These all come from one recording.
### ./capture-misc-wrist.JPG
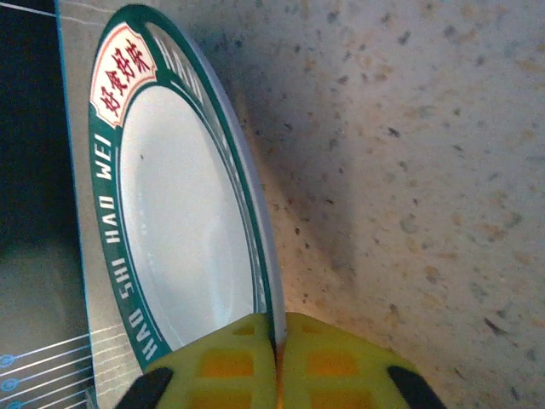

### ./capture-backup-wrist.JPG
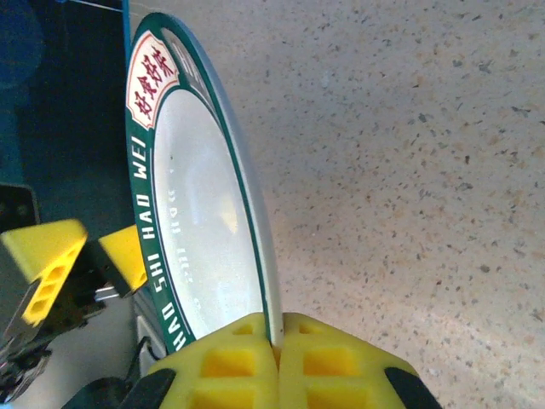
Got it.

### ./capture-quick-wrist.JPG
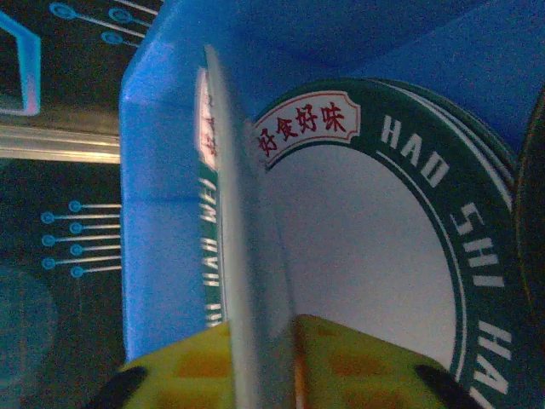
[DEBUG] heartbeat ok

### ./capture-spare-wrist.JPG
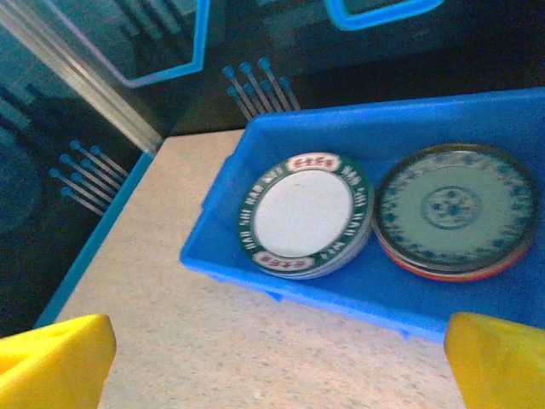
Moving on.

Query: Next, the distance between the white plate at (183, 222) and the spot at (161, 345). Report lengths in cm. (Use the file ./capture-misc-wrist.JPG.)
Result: 7 cm
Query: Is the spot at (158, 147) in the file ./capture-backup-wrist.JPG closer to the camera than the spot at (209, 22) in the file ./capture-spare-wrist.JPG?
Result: yes
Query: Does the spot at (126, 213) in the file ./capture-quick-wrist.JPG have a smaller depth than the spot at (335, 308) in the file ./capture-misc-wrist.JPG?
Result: no
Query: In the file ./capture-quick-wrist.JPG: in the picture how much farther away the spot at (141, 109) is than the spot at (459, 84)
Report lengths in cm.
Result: 7 cm
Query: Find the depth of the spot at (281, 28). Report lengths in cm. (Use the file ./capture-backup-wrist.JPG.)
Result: 24 cm
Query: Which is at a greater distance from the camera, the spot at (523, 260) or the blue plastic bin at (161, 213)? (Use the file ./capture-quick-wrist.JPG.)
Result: the blue plastic bin at (161, 213)
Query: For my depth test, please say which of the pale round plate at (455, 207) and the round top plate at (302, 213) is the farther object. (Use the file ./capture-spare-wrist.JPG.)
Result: the round top plate
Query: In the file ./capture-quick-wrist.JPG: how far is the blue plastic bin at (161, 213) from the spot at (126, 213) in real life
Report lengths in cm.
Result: 2 cm
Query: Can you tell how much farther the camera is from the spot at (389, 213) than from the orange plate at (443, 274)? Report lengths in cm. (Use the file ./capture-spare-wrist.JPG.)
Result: 6 cm
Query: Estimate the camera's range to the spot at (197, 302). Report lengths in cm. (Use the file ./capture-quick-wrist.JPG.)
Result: 21 cm
